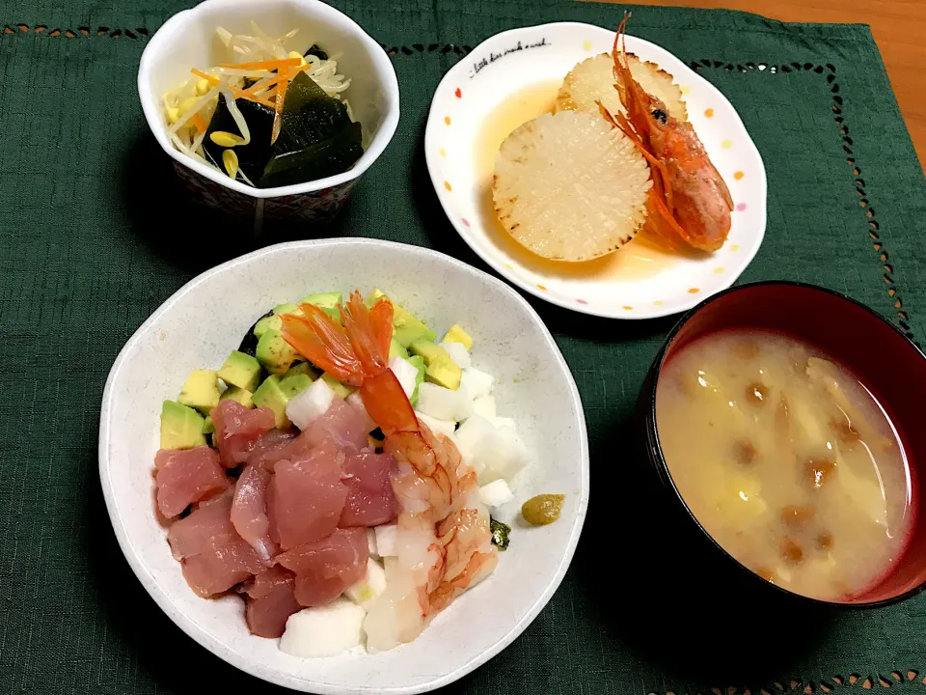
grip width for the raw tuna slice at <212, 548> (m): 0.026
measured depth of the white oval plate at <534, 86> (m): 0.438
the raw tuna slice at <212, 548> camera distance (m): 0.296
width of the white oval plate at <534, 86> (m): 0.150
